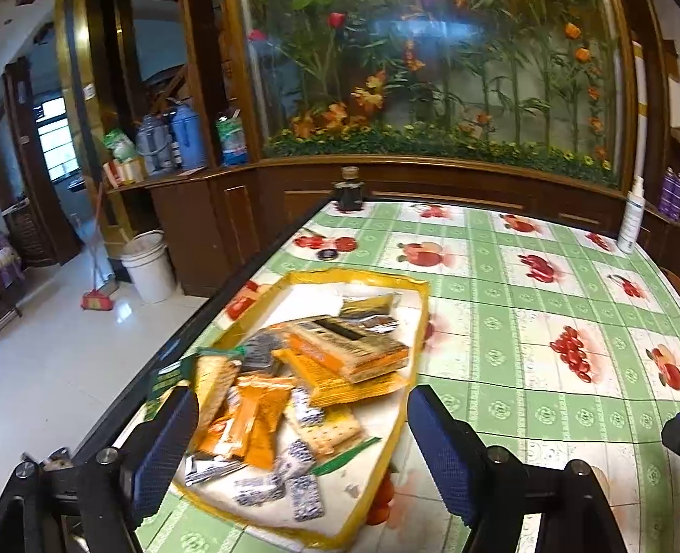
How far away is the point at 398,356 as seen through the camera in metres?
0.228

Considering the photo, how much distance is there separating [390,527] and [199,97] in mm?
1723

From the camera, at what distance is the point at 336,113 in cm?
127.6

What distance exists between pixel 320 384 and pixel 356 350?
0.036 metres

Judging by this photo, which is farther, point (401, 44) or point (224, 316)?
point (401, 44)

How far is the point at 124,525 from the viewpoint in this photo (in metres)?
0.039

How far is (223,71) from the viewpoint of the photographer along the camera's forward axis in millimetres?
1361

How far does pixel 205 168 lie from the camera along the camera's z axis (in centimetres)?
147.3

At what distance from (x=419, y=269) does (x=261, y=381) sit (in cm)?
30.2

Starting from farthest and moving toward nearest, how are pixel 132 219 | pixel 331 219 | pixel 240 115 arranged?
pixel 132 219 > pixel 240 115 > pixel 331 219

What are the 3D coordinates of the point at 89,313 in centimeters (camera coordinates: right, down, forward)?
(-174.3, 22.7, 173.1)

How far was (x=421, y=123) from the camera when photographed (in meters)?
1.251

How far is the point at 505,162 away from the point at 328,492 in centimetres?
138.2

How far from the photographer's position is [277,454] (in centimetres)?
22.5

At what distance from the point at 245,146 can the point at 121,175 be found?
0.863m

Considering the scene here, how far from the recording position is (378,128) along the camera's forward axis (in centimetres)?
130.3

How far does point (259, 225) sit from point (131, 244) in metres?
0.919

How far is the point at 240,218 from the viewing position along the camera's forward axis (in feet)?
5.044

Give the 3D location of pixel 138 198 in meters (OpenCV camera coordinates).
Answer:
(-1.279, -0.535, 1.738)

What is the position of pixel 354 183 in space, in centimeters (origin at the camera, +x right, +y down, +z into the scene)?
(3.5, -20.3, 68.3)

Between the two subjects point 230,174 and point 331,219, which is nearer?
point 331,219

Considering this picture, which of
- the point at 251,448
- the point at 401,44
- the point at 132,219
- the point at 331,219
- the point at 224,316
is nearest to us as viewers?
the point at 251,448

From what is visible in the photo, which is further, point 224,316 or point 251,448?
point 224,316
